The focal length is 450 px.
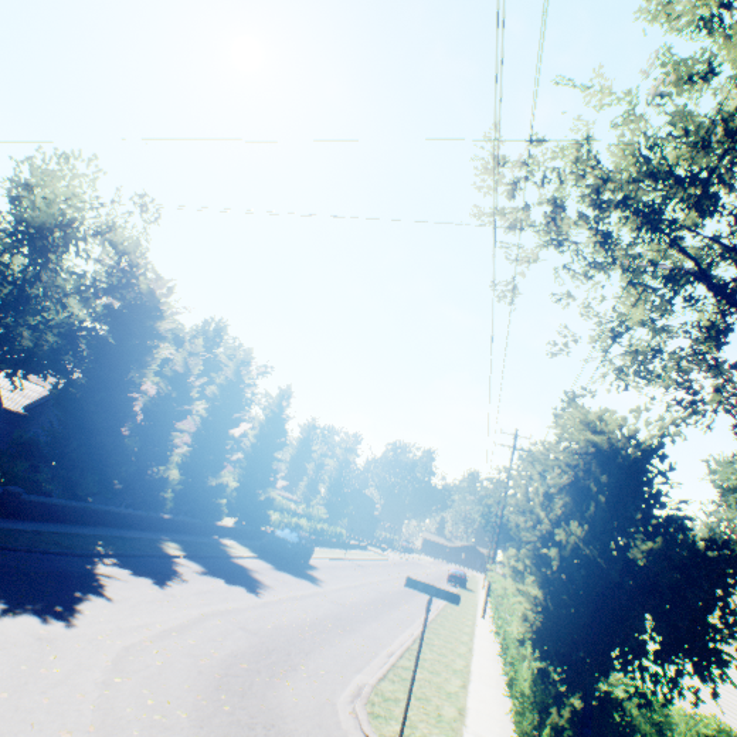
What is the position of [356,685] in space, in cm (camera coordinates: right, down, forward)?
(-30, 690, 1004)

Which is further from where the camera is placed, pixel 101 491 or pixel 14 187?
pixel 14 187

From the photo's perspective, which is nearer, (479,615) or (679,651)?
(679,651)

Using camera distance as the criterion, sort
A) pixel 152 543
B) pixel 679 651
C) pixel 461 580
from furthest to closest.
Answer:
1. pixel 461 580
2. pixel 152 543
3. pixel 679 651

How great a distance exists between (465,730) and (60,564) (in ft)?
33.5

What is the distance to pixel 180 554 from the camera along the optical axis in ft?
56.2

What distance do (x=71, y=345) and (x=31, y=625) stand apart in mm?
16616

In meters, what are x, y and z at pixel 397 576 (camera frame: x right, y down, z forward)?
(2.29, 17.24, 38.25)

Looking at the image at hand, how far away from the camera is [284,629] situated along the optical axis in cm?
1225

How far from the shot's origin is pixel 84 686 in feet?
20.5

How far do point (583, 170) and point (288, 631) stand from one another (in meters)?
16.1

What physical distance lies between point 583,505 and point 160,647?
26.0 ft

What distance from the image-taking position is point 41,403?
2763 centimetres

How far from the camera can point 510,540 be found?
7692 cm

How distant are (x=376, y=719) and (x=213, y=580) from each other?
8.77m

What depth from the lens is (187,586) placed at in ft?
44.0

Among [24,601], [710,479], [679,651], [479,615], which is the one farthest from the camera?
[710,479]

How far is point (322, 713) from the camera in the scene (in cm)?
800

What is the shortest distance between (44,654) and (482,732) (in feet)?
27.2

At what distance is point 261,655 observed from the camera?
9810 mm

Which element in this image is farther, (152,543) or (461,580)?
(461,580)

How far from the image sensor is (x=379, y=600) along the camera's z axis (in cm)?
2254

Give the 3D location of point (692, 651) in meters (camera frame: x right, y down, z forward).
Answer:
(4.49, 3.94, 6.66)
